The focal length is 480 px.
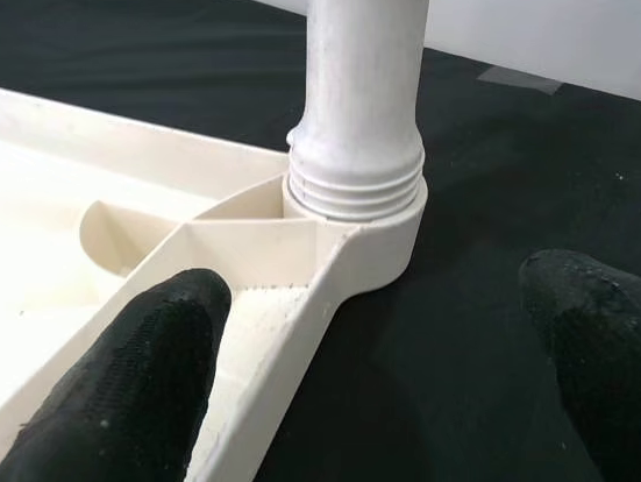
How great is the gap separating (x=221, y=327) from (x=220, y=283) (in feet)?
0.034

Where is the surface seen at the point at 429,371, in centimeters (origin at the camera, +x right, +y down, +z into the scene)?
(4.6, 5.5, 19.8)

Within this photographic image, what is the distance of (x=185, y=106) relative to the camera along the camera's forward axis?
0.374m

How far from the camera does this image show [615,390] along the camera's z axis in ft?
0.223

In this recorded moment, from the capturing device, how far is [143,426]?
2.54 inches

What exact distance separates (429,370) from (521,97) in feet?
0.977

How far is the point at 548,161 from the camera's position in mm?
322

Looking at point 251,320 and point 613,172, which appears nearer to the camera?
point 251,320

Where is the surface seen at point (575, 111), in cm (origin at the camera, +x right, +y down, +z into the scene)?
(21.5, -10.9, 38.2)

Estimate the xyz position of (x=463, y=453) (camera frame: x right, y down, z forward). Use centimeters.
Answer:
(5.3, 7.8, 17.2)

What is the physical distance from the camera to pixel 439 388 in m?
0.192

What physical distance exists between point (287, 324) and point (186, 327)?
8.2cm

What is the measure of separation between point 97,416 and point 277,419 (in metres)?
0.120

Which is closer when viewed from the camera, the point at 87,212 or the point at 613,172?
the point at 87,212

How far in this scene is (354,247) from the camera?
0.202 meters

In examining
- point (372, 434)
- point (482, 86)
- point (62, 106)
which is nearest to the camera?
point (372, 434)

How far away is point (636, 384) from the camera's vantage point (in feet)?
0.214

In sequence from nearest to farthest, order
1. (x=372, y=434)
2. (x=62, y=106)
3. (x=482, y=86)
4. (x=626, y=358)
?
(x=626, y=358) < (x=372, y=434) < (x=62, y=106) < (x=482, y=86)

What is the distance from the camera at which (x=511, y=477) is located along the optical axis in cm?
16.5

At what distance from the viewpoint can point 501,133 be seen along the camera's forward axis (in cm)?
35.0

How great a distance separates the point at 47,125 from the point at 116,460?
0.887ft

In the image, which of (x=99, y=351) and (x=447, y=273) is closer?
(x=99, y=351)

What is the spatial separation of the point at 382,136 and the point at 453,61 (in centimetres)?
31.6
